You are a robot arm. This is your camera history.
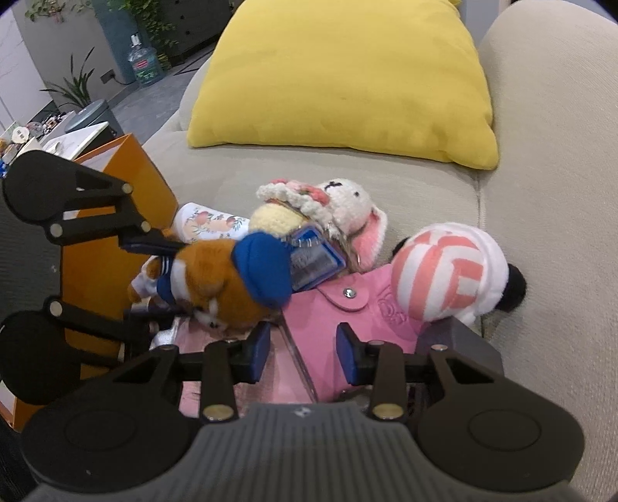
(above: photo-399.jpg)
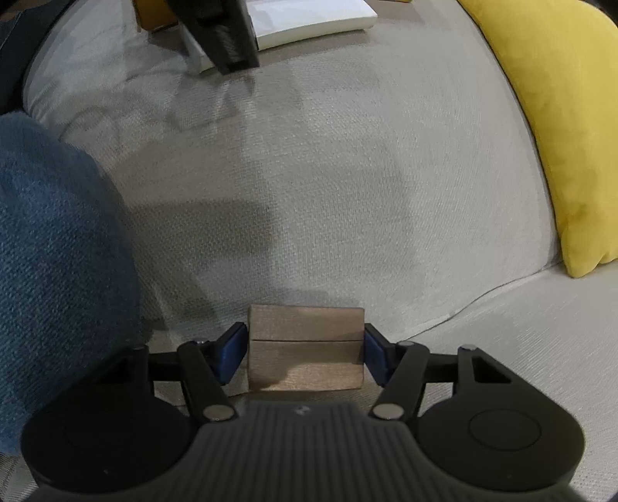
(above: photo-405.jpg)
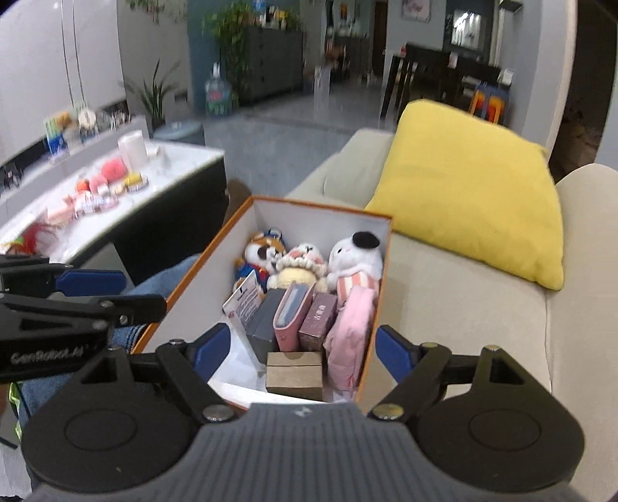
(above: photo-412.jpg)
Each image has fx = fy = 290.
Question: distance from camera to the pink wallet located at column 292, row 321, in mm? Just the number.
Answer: 281

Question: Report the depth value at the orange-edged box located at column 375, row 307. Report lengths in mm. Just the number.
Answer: 285

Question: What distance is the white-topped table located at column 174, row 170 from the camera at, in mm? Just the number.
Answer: 775

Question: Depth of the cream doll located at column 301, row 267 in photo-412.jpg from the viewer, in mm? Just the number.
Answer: 385

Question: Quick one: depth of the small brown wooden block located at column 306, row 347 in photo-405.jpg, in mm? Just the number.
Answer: 123

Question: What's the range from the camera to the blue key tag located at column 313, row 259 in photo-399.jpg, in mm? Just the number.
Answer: 181

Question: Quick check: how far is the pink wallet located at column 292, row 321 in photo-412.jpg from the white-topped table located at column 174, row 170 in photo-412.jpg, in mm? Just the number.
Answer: 722

